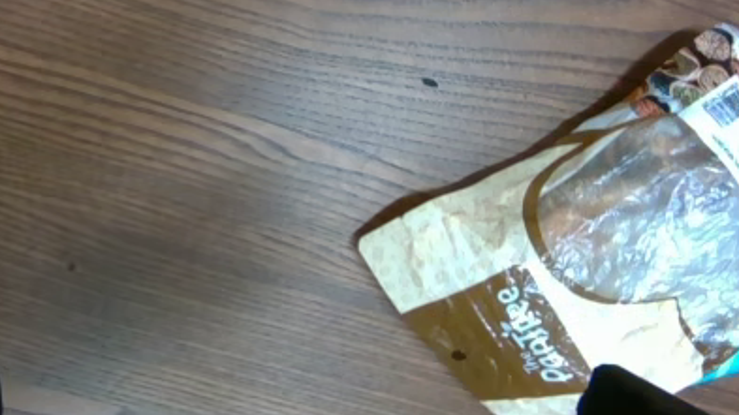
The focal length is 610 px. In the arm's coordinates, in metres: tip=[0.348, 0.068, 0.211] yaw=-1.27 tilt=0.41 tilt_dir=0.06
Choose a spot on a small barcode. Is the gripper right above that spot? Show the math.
Small barcode: pixel (726, 107)
Spot straight below the gripper: (238, 219)
Error right in the picture ≈ 0.228 m
Error up in the picture ≈ 0.057 m
Picture right, in the arm's axes = (cos(yaw), sin(yaw)) = (cos(-1.27), sin(-1.27)) = (0.296, -0.955)
Picture up, in the arm's axes = (-sin(yaw), cos(yaw)) = (0.955, 0.296)
Move = error right × picture right + error up × picture up = 0.228 × (0.296, -0.955) + 0.057 × (0.955, 0.296) = (0.122, -0.201) m
Goal = tip + move = (0.348, 0.068) + (0.122, -0.201) = (0.470, -0.133) m
Distance to move = √(0.122² + (-0.201)²) = 0.235 m
Lined up (within 0.02 m)? 0.235 ≥ 0.02, so no
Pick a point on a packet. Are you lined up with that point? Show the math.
Packet: pixel (617, 256)
Spot straight below the gripper: (238, 219)
Error right in the picture ≈ 0.173 m
Error up in the picture ≈ -0.012 m
Picture right, in the arm's axes = (cos(yaw), sin(yaw)) = (cos(-1.27), sin(-1.27)) = (0.296, -0.955)
Picture up, in the arm's axes = (-sin(yaw), cos(yaw)) = (0.955, 0.296)
Move = error right × picture right + error up × picture up = 0.173 × (0.296, -0.955) + (-0.012) × (0.955, 0.296) = (0.040, -0.169) m
Goal = tip + move = (0.348, 0.068) + (0.040, -0.169) = (0.388, -0.101) m
Distance to move = √(0.040² + (-0.169)²) = 0.174 m
Lined up (within 0.02 m)? 0.174 ≥ 0.02, so no
